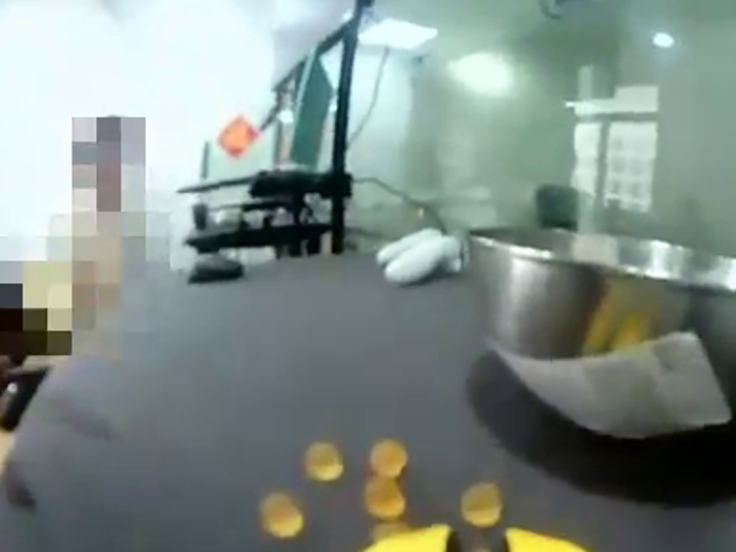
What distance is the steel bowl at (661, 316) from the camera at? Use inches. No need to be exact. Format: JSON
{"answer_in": 3}

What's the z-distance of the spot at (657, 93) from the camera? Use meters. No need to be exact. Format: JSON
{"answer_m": 0.42}

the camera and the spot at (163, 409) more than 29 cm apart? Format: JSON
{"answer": false}

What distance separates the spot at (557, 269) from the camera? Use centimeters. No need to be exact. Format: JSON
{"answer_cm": 11}

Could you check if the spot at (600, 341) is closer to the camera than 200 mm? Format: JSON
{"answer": true}

